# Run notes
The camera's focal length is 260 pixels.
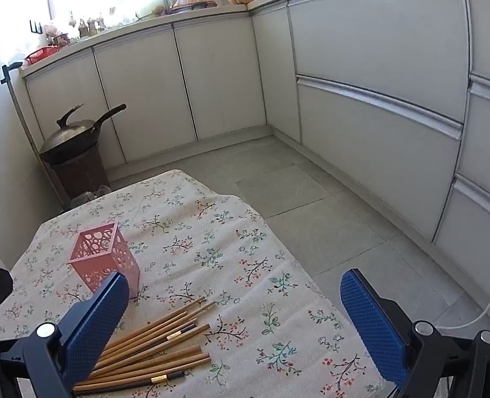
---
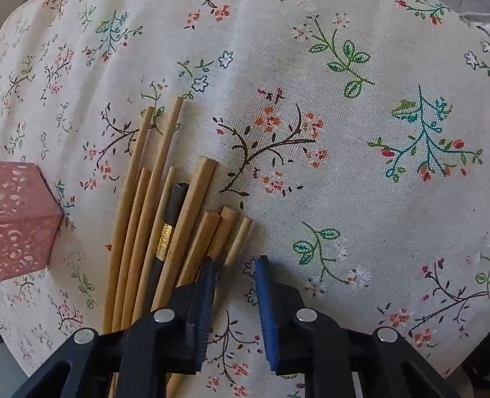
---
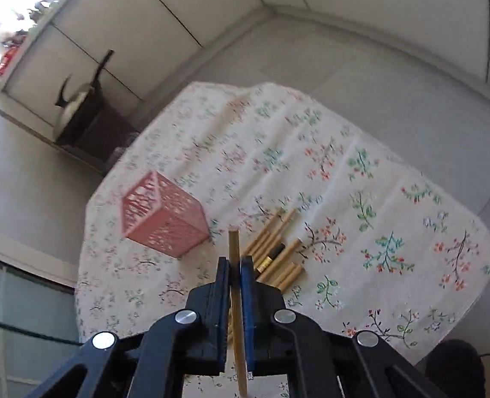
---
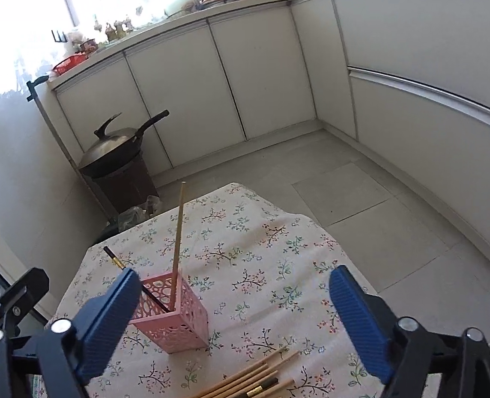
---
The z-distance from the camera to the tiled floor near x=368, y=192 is 89.8 cm.
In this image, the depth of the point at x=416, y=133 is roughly 64.9 cm.
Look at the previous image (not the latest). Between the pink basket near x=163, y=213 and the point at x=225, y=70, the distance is 99.6 cm.
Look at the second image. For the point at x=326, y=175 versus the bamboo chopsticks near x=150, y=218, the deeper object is the bamboo chopsticks near x=150, y=218.
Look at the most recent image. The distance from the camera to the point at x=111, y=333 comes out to 8.0 cm.
